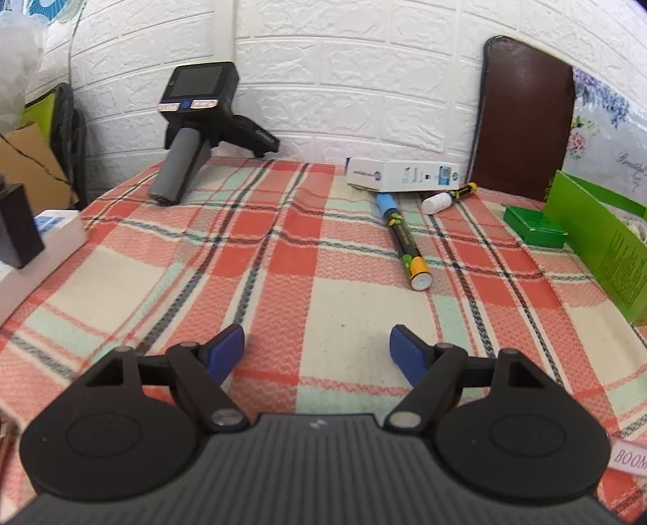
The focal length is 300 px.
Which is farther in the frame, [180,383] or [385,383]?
[385,383]

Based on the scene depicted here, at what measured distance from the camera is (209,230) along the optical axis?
24.5 centimetres

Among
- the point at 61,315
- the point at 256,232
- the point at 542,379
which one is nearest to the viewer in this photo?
the point at 542,379

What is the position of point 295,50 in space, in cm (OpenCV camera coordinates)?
(-2.8, -29.8, 35.2)

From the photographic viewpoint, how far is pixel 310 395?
129 millimetres

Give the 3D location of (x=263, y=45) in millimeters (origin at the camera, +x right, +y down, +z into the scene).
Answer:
(-75, -309, 350)

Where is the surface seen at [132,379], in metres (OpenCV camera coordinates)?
(-0.050, 0.032, 0.067)

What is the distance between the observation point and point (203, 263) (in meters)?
0.210

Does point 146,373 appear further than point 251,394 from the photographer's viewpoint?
No

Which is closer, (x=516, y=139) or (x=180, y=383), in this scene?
(x=180, y=383)

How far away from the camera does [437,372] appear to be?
0.259 ft

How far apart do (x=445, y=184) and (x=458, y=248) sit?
0.106 metres

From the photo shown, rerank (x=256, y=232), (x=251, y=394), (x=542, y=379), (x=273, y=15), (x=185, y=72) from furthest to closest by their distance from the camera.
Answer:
(x=273, y=15), (x=185, y=72), (x=256, y=232), (x=251, y=394), (x=542, y=379)

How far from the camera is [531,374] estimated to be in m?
0.067

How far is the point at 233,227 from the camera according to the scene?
0.249m

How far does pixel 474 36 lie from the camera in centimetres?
30.0

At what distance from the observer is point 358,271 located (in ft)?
0.679

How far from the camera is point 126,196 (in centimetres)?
29.8

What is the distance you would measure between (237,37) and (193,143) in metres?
0.202

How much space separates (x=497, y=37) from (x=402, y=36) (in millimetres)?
147

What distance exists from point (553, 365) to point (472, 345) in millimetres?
64

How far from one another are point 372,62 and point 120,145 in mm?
456

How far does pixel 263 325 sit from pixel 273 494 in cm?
12.4
